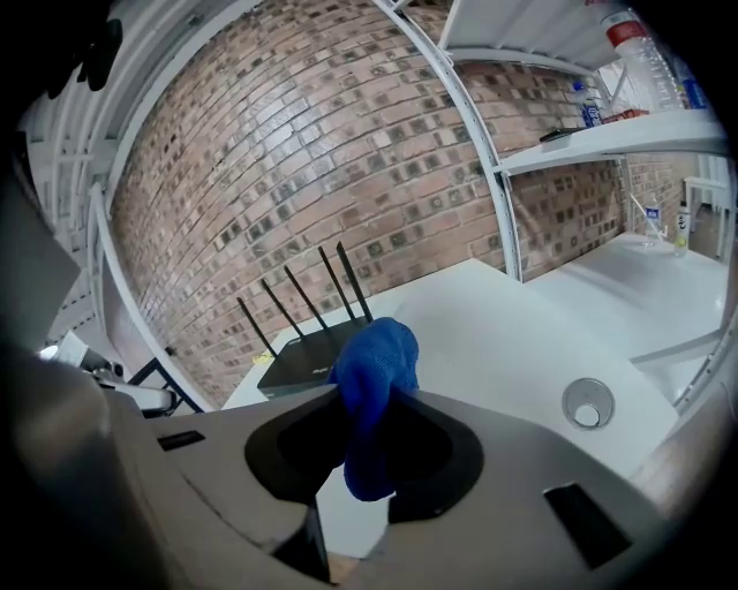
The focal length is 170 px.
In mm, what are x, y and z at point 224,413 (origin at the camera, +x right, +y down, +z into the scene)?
(-59, 49, 51)

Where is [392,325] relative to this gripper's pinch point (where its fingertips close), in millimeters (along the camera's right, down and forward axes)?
(24, -31, 14)

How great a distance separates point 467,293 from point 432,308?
3.64 inches

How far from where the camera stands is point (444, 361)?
10.07 inches

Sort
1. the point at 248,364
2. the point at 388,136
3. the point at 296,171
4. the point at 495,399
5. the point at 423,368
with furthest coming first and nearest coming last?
the point at 248,364, the point at 296,171, the point at 388,136, the point at 423,368, the point at 495,399

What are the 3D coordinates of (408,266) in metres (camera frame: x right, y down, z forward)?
(0.138, -0.094, 0.577)

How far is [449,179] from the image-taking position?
1.492 feet

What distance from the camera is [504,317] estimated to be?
267mm

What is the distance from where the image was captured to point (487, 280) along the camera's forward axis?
0.392 meters

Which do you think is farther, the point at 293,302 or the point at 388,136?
the point at 293,302

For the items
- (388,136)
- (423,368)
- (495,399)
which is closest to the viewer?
(495,399)

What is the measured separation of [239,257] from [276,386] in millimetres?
580

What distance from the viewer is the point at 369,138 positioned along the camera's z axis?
0.429m

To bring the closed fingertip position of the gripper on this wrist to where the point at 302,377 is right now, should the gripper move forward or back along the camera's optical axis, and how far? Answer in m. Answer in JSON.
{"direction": "forward", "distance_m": 0.188}

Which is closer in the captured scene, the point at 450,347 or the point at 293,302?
the point at 450,347

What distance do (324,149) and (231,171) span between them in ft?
1.271

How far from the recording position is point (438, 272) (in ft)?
1.851

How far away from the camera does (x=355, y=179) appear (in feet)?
1.580

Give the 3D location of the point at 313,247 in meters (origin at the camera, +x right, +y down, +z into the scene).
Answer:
(-0.190, -0.164, 0.579)

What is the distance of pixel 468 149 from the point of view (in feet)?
1.335

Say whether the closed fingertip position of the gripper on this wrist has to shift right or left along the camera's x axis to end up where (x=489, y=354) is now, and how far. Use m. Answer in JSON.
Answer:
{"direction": "right", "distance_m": 0.189}

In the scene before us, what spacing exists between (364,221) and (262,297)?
0.525 m

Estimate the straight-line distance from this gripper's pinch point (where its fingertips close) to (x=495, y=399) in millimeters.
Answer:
188

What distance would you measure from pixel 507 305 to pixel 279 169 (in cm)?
74.8

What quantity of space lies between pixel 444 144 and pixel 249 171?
667 mm

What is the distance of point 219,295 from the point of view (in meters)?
0.702

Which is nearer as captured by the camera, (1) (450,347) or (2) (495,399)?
(2) (495,399)
